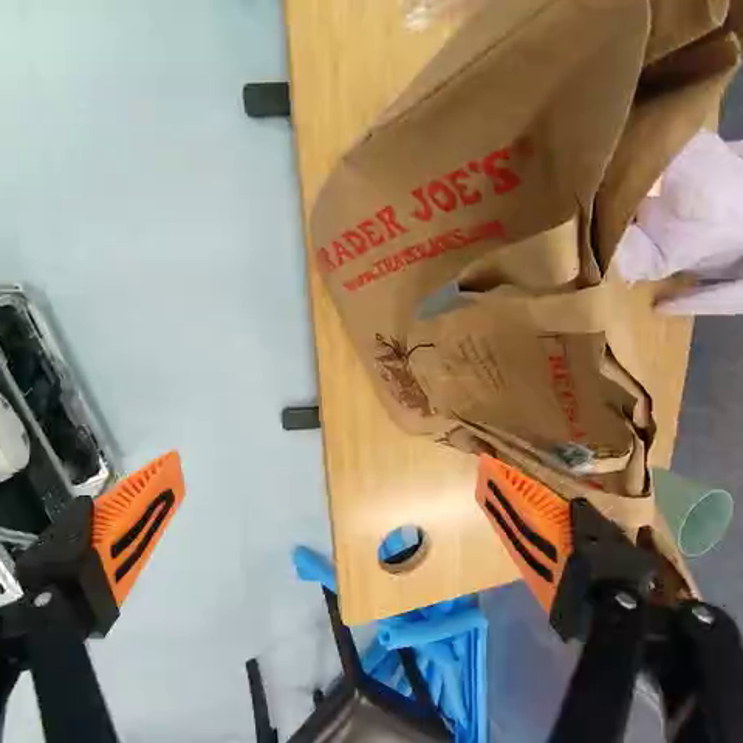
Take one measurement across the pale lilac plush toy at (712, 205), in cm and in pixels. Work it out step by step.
Actual span: about 21.1 cm
Edge pixels: (712, 133), (712, 313)
Span in the image = 313 - 133 = 180 px
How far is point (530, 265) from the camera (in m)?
0.161
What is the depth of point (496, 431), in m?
0.262
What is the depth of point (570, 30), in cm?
11.8
